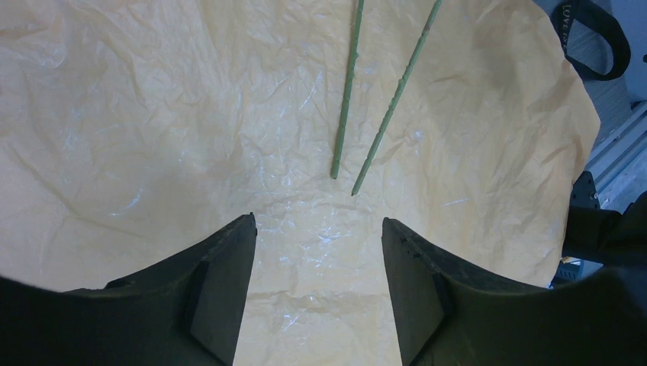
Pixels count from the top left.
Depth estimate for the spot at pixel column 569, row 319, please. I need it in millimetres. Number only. 42
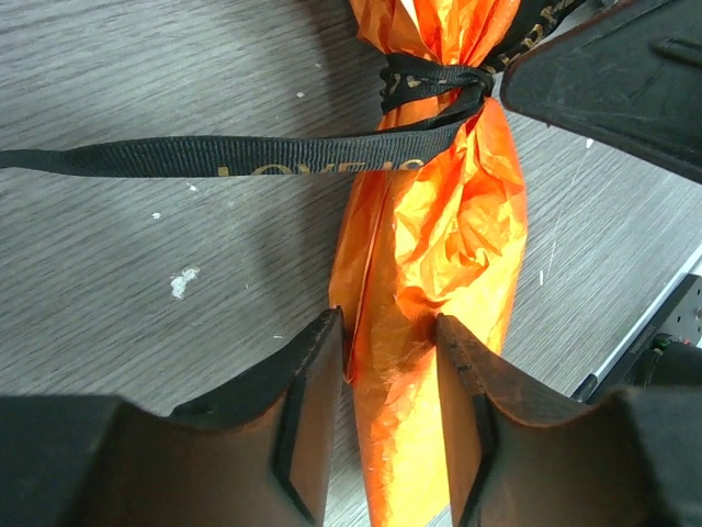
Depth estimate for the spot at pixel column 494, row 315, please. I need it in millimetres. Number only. 146
